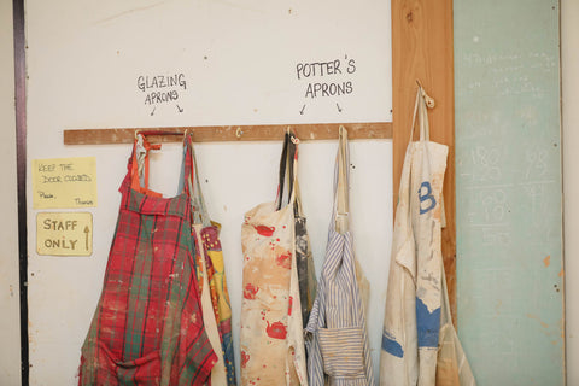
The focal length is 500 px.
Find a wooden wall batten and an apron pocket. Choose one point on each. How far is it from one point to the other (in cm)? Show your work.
Wooden wall batten: pixel (232, 132), depth: about 176.9 cm
Apron pocket: pixel (343, 351), depth: about 159.7 cm
Difference across the image: about 82.1 cm
Depth difference = 176.9 - 159.7 = 17.2 cm
Distance = sqrt(difference across the image^2 + depth difference^2) = sqrt(82.1^2 + 17.2^2) = 83.9 cm
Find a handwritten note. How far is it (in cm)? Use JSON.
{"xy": [64, 182], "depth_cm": 187.4}
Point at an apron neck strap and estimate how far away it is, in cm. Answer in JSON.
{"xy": [341, 185], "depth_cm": 167.5}
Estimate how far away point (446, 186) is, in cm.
167.7
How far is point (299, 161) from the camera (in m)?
1.75
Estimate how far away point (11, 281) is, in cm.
189.9
